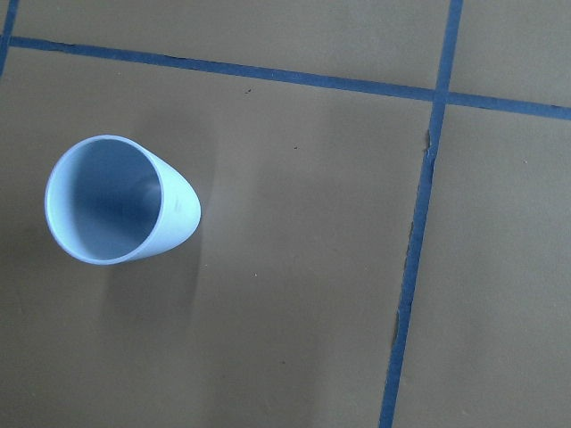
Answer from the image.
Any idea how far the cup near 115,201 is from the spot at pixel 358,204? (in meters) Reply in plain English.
Measured in 3D, the distance from the cup near 115,201 to the spot at pixel 358,204 is 0.195m.

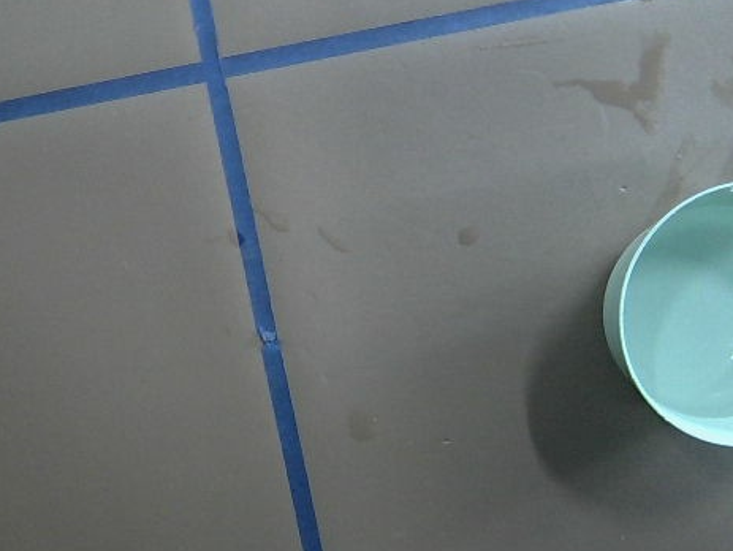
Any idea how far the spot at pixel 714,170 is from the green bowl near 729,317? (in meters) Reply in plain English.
Measured in 3D, the distance from the spot at pixel 714,170 to the green bowl near 729,317 is 0.074m.

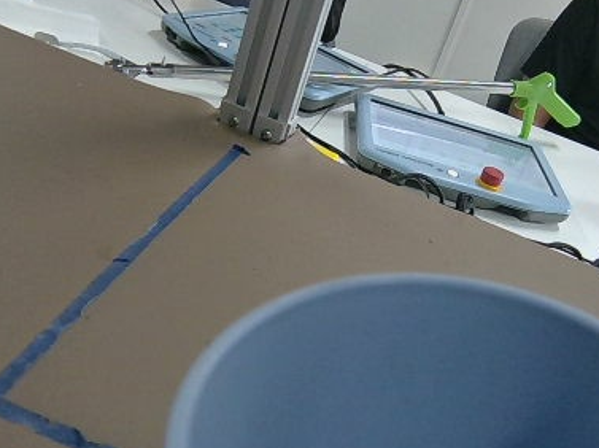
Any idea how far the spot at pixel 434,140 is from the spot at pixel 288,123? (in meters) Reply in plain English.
Measured in 3D, the distance from the spot at pixel 434,140 to the spot at pixel 288,123 is 0.409m.

